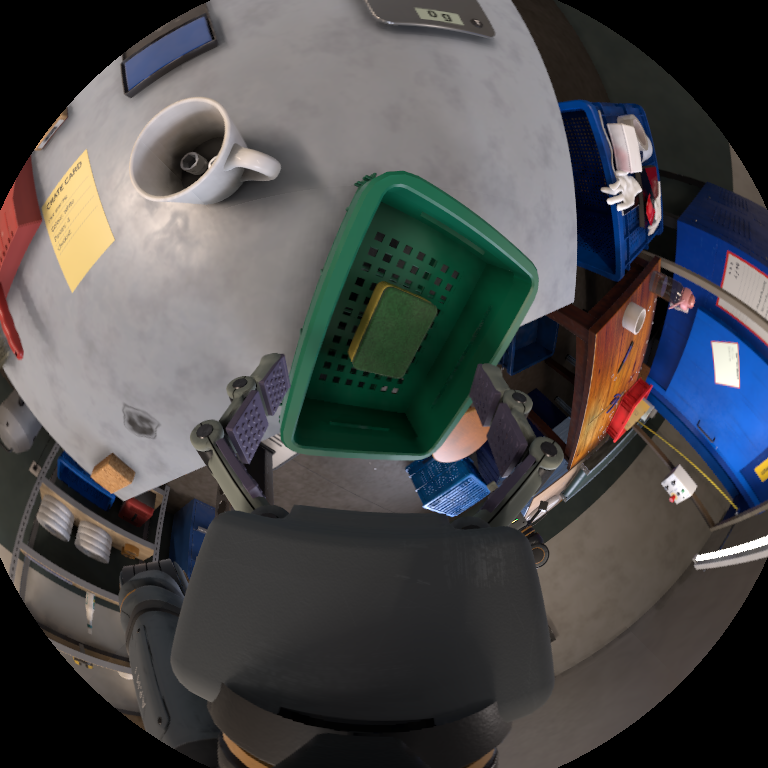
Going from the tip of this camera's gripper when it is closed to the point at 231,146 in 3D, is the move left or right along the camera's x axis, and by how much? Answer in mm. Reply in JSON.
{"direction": "left", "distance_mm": 98}

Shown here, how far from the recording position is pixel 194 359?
0.24 metres

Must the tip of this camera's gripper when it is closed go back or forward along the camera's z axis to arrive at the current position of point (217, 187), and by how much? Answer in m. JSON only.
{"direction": "back", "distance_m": 0.019}

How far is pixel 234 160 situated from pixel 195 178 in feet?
0.33

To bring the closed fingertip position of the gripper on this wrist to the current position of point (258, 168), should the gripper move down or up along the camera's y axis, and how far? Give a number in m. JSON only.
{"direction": "up", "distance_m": 0.139}

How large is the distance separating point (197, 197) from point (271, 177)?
0.192ft

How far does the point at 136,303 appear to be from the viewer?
0.18 metres

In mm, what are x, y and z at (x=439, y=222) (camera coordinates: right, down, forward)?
(49, -144, 191)

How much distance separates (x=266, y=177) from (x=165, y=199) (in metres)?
0.08

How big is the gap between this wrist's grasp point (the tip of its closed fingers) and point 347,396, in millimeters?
195

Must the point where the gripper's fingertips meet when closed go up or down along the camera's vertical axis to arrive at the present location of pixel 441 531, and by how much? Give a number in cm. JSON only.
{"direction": "down", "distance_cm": 3.8}

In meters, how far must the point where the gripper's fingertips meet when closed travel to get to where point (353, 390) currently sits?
0.19

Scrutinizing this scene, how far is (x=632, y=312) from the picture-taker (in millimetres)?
450

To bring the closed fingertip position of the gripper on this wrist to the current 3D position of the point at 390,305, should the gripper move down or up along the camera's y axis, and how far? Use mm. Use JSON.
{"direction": "up", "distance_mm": 71}

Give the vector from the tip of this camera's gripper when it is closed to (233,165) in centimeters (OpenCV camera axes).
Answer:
(-9.8, -13.9, -3.8)

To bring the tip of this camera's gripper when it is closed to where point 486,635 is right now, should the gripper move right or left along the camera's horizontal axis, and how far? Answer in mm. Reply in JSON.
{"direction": "right", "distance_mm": 20}

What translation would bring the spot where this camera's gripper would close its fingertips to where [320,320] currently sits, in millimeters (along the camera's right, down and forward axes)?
(-44, -40, 35)

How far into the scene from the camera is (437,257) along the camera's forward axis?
255 mm

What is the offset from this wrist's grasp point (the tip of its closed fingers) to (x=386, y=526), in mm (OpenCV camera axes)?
(3, 37, -89)

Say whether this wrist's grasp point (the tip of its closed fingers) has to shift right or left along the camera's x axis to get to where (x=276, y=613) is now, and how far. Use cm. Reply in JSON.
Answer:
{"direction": "left", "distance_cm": 1.7}
